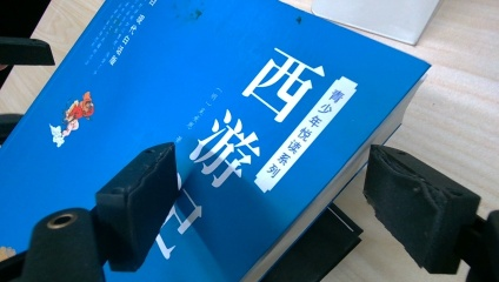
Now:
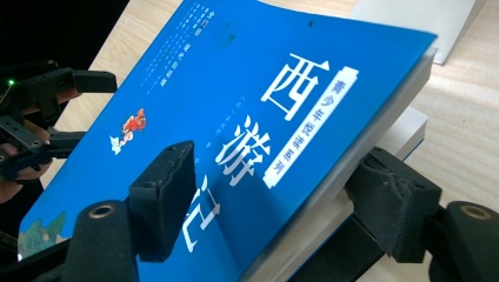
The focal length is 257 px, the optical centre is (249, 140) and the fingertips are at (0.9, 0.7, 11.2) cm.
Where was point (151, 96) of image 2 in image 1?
[98, 77]
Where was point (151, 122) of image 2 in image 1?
[100, 109]
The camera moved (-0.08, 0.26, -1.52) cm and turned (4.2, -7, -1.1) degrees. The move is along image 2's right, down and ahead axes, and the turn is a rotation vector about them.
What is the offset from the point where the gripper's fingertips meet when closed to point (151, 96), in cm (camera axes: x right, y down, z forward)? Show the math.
Same point in image 1: (98, 77)
Lens distortion: small
With the camera's turn undone = (98, 77) rotated by (-4.2, 7, 1.1) degrees = (140, 97)
Parallax in x = 140 - 151 = -11 px
Pixels from centre = 140 - 249 = -109 px
Depth = (focal length * move right - pixels from centre * move ahead) / parallax = (257 * (-0.08) - (-109) * (-1.52)) / (-11) = (-20.56 - 165.68) / (-11) = -186.24 / (-11) = 16.9 cm
Right of the camera = (x - centre x) * depth / focal length = (151 - 249) * 16.9 / 257 = -6.4 cm
Down from the camera = (y - centre y) * depth / focal length = (96 - 140) * 16.9 / 257 = -2.9 cm
Offset = (right, down, depth) - fingertips = (-6.4, -2.9, 16.9) - (0.9, 0.7, 11.2) = (-7.3, -3.6, 5.7) cm
Between the fingers? no
